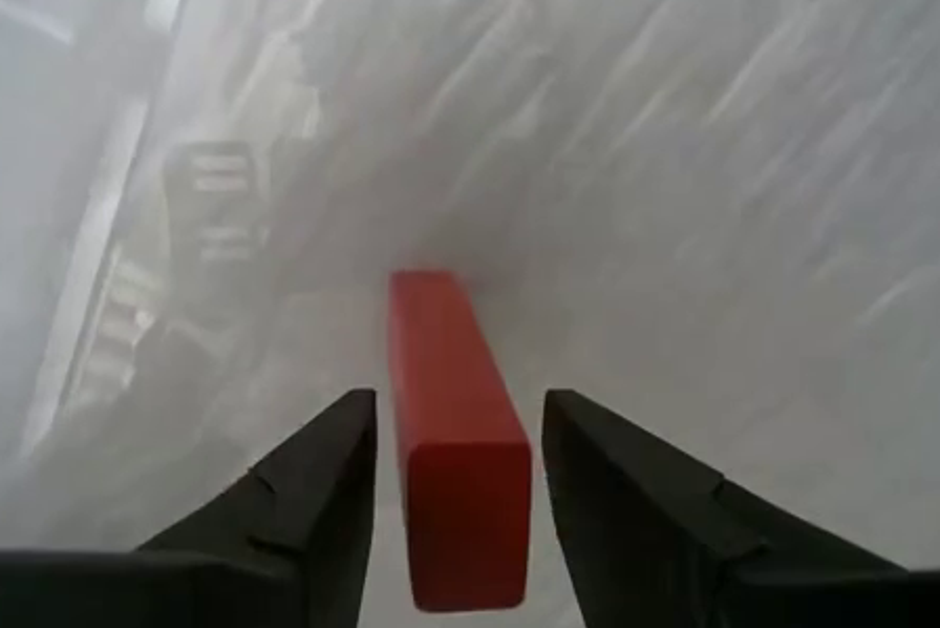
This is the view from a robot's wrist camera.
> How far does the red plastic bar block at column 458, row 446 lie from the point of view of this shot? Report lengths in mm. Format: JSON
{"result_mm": 83}
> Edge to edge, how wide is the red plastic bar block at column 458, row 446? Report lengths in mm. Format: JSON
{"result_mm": 16}
